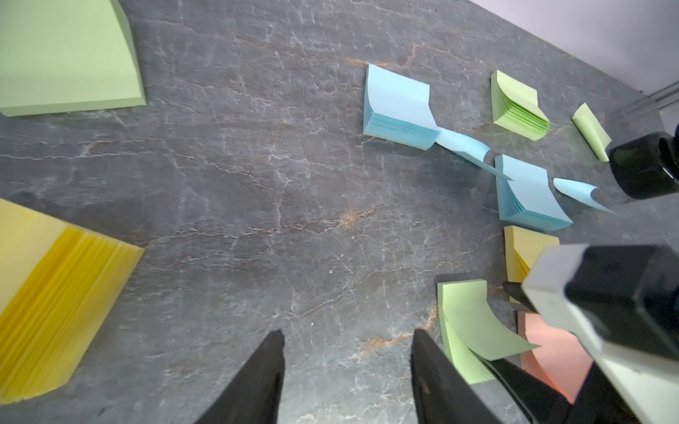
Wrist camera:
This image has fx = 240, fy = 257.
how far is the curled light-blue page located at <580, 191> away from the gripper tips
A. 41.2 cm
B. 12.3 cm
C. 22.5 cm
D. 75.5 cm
A. 41.2 cm
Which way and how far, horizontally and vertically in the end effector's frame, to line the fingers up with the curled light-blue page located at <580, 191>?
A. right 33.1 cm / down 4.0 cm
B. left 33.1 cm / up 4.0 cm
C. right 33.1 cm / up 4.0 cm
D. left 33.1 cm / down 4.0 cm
A. right 33.1 cm / down 4.0 cm
